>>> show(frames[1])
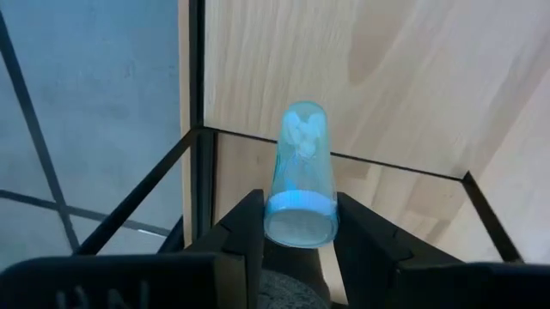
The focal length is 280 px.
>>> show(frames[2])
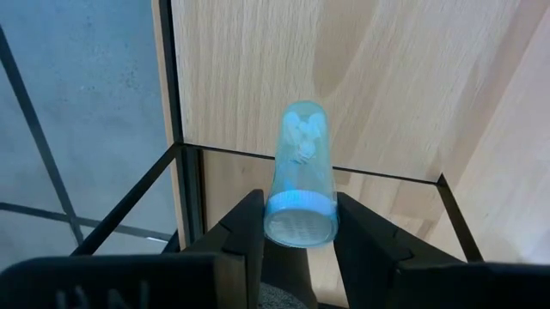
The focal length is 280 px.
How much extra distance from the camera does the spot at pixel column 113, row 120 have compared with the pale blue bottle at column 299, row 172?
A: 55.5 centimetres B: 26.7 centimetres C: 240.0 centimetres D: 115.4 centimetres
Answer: D
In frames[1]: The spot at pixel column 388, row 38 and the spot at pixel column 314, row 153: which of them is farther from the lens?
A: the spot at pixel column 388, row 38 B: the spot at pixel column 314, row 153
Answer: A
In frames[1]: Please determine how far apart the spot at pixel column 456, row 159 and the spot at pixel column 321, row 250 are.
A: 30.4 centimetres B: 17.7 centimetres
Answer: B
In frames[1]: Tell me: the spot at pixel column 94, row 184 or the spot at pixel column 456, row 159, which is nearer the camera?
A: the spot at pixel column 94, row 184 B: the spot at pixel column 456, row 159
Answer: B
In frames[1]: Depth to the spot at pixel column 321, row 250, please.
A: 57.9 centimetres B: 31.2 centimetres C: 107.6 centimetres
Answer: B
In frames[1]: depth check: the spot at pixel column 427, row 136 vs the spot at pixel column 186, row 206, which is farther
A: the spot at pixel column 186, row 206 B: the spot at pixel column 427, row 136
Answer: A
